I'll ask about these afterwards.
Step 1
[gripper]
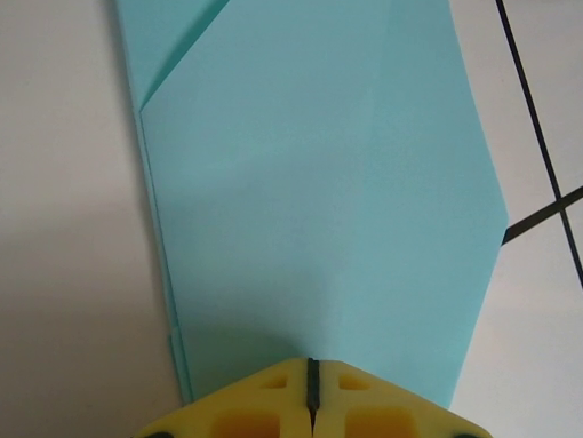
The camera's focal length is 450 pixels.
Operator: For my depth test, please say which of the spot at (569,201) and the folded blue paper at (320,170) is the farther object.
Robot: the spot at (569,201)
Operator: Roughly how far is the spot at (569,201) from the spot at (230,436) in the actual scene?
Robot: ~142 mm
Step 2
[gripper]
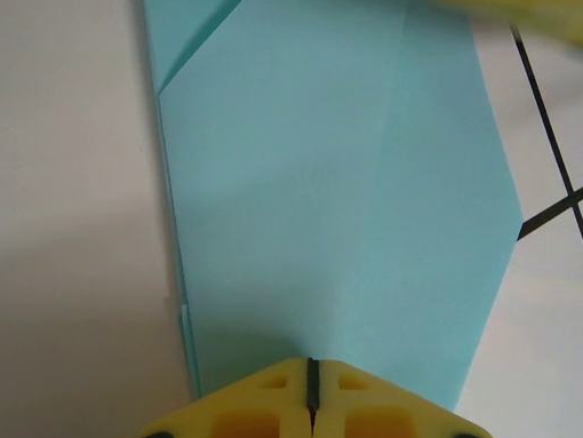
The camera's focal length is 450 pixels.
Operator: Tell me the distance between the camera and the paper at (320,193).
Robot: ~106 mm
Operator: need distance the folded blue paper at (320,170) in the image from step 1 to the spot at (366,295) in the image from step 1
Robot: ~32 mm
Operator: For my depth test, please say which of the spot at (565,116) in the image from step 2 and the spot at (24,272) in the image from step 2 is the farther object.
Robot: the spot at (565,116) in the image from step 2
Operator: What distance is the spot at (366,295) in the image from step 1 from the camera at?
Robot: ~108 mm
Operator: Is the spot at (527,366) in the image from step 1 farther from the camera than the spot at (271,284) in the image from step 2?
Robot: yes
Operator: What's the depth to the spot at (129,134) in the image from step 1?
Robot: ~87 mm
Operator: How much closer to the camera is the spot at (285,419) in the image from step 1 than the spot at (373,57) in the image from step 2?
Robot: 50 mm
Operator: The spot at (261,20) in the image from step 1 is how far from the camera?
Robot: ~102 mm
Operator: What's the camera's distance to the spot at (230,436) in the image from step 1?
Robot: ~73 mm
